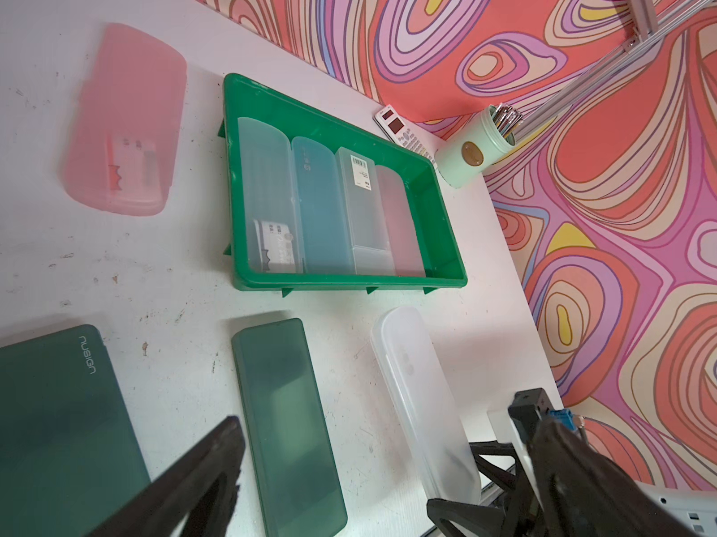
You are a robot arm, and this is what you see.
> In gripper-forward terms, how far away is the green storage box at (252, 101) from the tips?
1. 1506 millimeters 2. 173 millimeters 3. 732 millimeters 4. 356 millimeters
4.
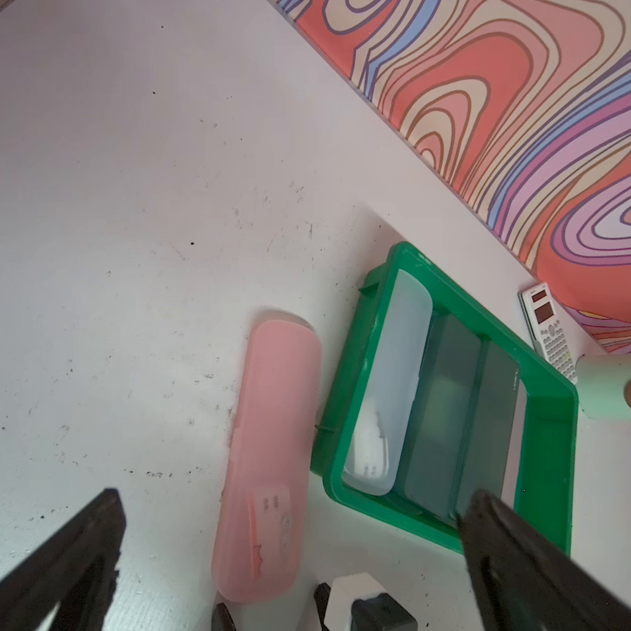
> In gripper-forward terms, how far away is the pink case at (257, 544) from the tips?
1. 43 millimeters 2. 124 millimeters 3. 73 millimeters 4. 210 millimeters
2.
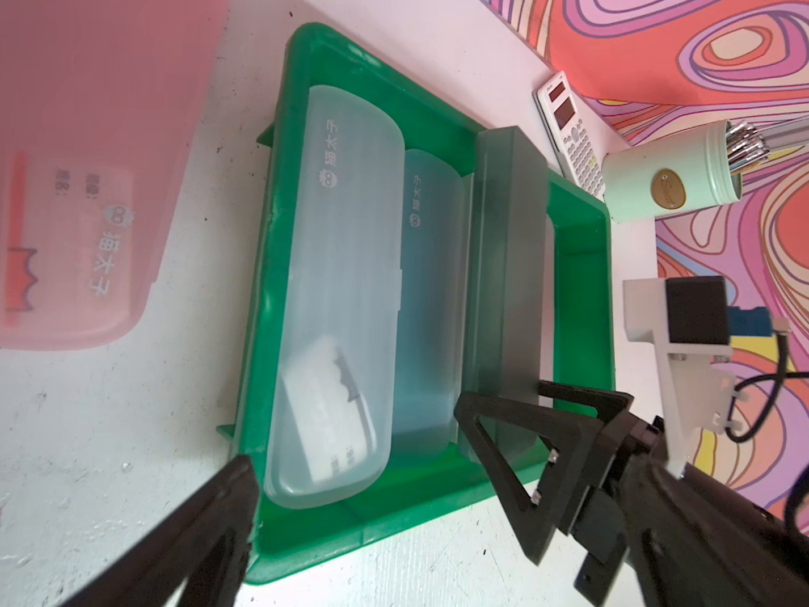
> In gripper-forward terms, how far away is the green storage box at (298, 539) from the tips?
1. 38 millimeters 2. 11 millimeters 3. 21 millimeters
1.
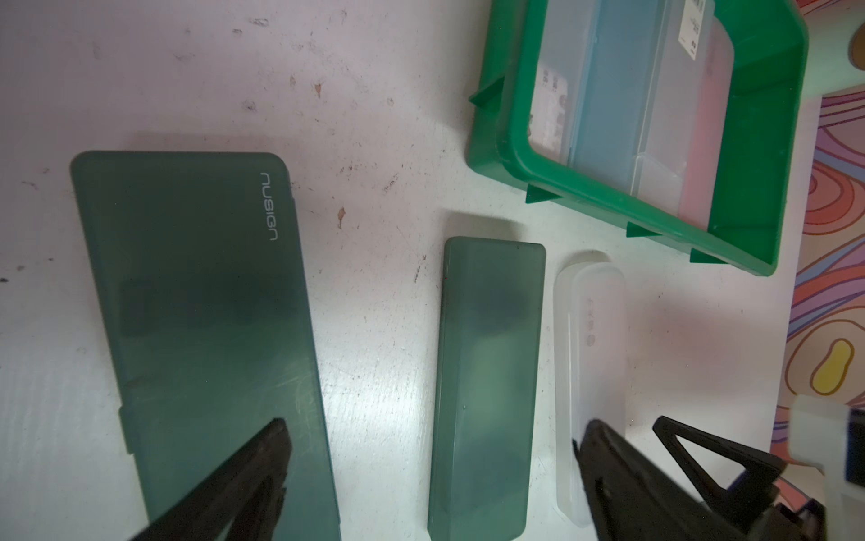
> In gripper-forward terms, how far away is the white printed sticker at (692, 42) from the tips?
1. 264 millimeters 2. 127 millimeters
1.
